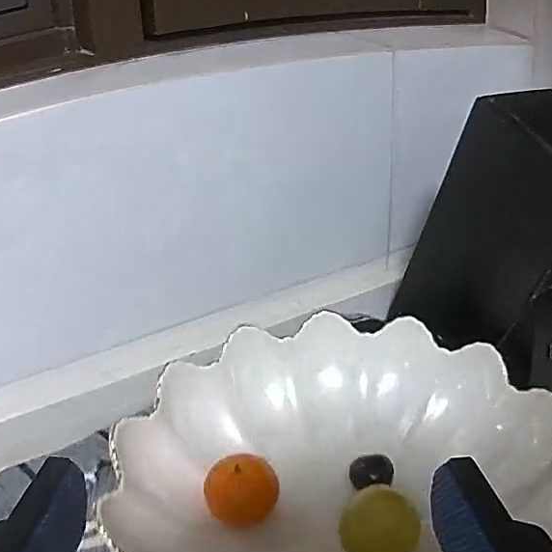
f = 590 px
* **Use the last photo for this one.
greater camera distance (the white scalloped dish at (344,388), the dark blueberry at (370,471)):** the white scalloped dish
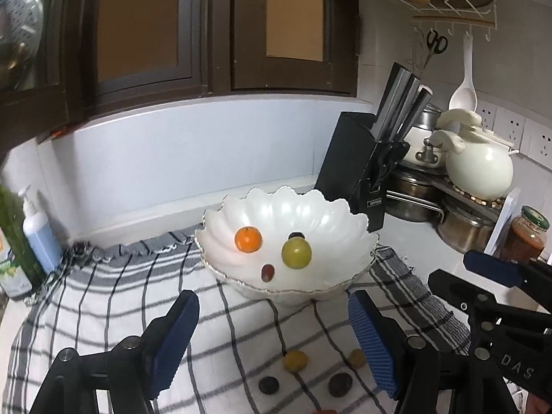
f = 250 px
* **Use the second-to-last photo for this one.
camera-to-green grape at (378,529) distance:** 304 mm
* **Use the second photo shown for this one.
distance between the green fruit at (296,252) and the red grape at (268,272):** 51 mm
